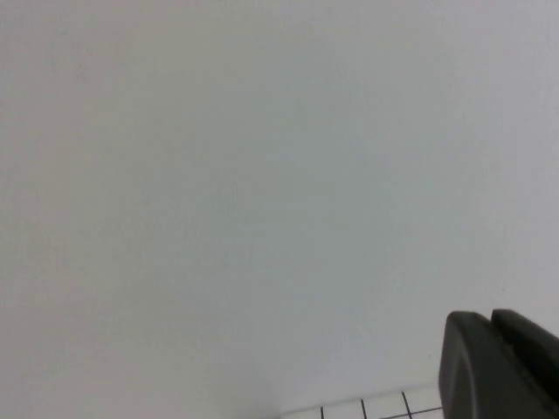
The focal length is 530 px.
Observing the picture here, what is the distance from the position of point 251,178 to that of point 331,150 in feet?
0.240

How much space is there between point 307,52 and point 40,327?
0.379 meters

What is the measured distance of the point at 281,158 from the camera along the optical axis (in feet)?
1.483

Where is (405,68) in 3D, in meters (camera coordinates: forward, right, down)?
(0.416, 0.102, -0.116)

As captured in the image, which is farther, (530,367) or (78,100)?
(78,100)

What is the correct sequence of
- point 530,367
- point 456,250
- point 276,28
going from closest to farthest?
point 530,367 → point 276,28 → point 456,250

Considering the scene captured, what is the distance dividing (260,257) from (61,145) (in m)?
0.206

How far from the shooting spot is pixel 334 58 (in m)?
0.408

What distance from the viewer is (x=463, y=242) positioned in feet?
1.721

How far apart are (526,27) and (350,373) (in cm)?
39.6

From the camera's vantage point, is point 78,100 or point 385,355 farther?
point 385,355

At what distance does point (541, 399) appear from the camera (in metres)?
0.076

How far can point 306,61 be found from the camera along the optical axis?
1.338ft

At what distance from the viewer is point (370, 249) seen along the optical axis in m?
0.522

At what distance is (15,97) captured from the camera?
0.412 m

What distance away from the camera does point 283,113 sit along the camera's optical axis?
1.410 ft

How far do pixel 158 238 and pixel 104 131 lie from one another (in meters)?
0.114

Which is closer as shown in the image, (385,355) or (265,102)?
(265,102)

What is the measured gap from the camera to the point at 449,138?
45.1 centimetres

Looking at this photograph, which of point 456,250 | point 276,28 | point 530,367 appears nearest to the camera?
point 530,367

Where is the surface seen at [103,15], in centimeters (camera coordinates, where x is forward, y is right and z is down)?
(38.3, -12.4, -14.5)

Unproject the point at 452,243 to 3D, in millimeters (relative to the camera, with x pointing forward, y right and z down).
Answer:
(525, 174, 26)

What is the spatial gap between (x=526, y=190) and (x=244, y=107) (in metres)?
0.277
